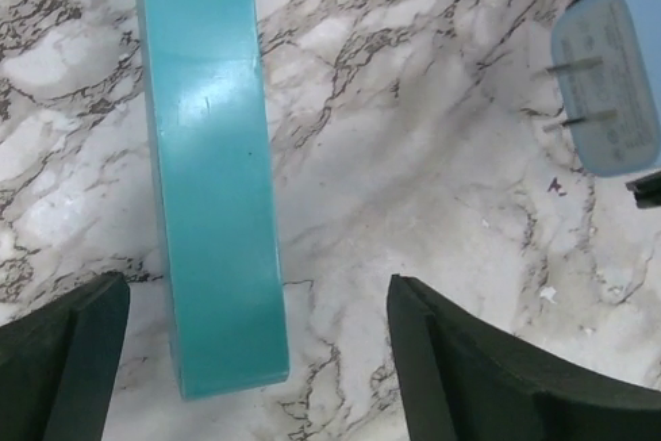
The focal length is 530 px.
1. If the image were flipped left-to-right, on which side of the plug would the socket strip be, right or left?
right
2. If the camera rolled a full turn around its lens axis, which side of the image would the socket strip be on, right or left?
left
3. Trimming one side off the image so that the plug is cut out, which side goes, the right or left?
right
